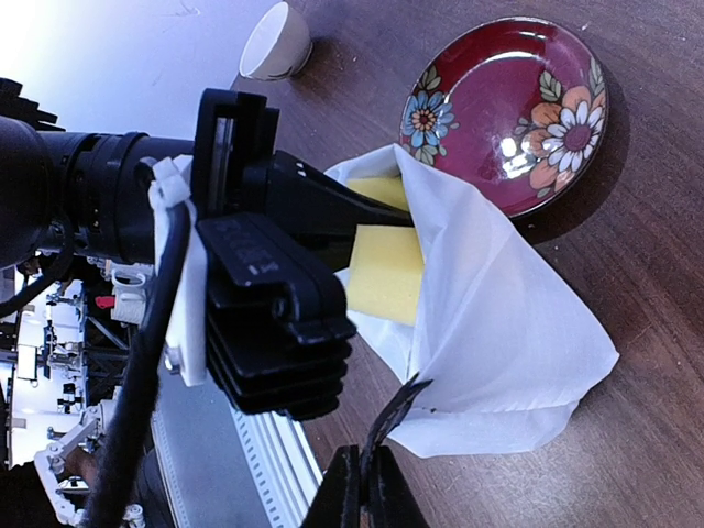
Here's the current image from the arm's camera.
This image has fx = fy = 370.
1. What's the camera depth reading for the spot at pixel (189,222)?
about 7.4 cm
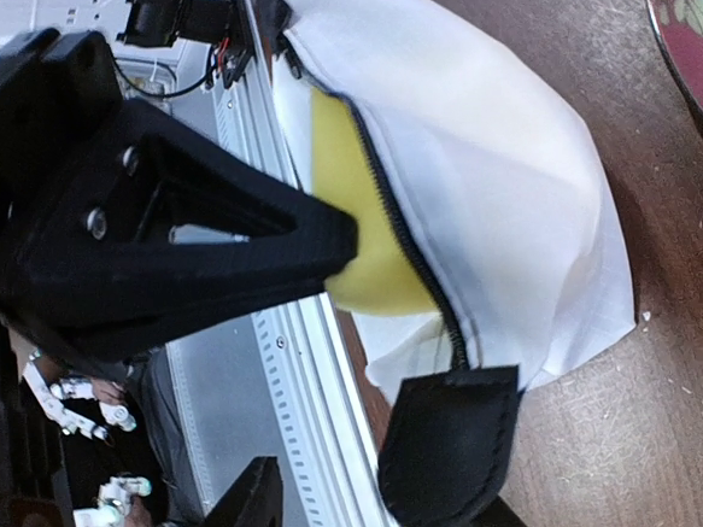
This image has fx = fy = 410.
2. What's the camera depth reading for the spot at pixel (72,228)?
about 7.5 cm
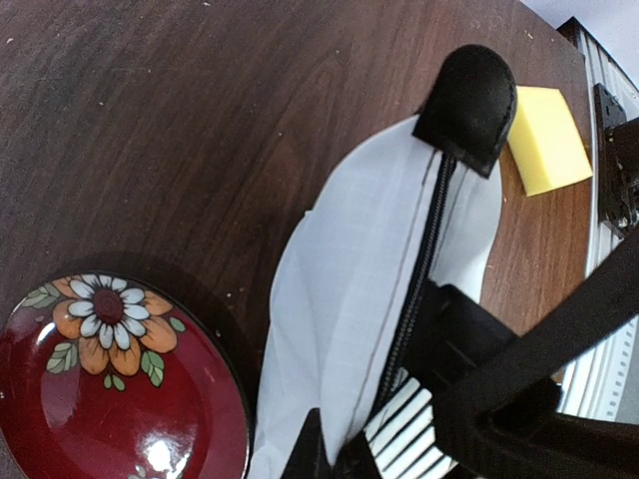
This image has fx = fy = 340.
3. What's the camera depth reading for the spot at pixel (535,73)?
about 26.9 cm
